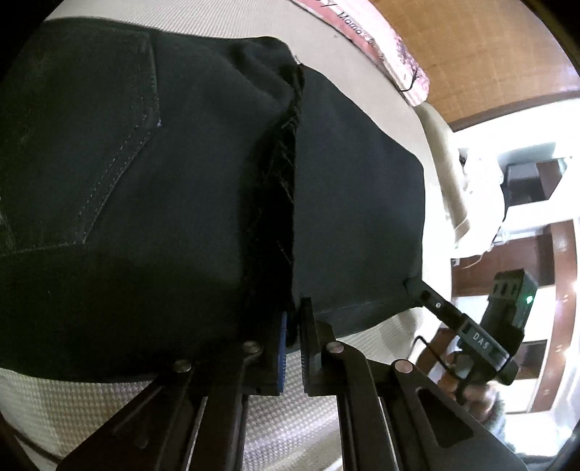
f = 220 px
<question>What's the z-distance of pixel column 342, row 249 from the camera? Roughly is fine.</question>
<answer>roughly 17 cm</answer>
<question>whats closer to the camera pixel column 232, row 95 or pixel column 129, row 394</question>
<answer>pixel column 129, row 394</answer>
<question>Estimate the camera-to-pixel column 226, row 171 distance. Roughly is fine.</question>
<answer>roughly 12 cm</answer>
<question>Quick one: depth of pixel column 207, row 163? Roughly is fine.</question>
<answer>roughly 11 cm</answer>
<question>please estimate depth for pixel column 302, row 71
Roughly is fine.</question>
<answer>roughly 15 cm</answer>
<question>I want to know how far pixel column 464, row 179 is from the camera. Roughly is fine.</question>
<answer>roughly 78 cm</answer>
